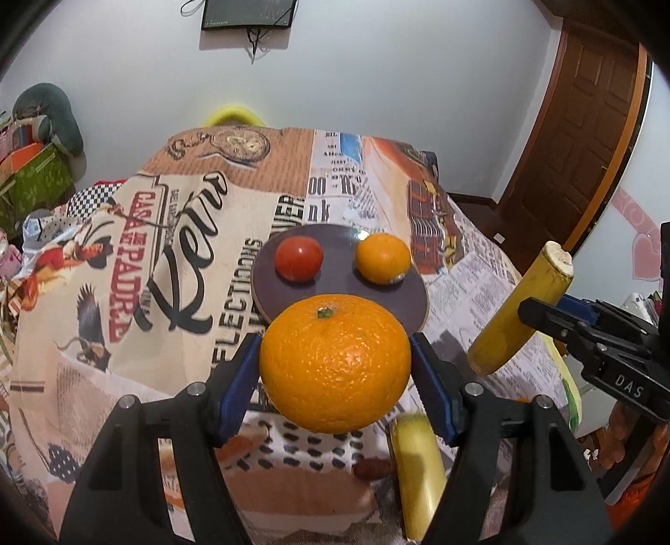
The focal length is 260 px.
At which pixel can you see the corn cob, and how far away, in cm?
(517, 311), 14.1 cm

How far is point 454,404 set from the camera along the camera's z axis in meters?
0.067

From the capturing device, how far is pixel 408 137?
1.381 m

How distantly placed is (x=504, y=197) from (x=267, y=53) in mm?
2054

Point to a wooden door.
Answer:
(576,137)

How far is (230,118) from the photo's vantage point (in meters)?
0.996

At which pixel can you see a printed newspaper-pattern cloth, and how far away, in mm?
[188, 235], 277 mm

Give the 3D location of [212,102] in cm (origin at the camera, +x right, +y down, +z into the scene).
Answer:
(-58.3, -80.2, 93.0)

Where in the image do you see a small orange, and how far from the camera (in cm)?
[383,259], 27.4 cm

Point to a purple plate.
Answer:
(336, 290)

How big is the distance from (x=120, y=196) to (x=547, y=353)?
0.674 m

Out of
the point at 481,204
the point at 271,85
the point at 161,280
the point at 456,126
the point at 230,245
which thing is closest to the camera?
the point at 161,280

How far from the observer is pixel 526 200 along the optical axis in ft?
5.259

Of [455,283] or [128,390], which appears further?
[455,283]

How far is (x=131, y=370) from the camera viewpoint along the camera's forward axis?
159 mm

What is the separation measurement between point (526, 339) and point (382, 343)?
136mm

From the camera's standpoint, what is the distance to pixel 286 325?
101 mm

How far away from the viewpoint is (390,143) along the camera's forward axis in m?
0.586

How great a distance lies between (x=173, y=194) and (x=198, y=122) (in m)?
0.973

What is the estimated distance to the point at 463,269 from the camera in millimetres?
353

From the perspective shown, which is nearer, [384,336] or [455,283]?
[384,336]

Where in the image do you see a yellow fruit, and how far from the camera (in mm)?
(418, 467), 139 mm

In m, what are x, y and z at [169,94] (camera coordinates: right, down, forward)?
(-0.779, -0.828, 0.812)
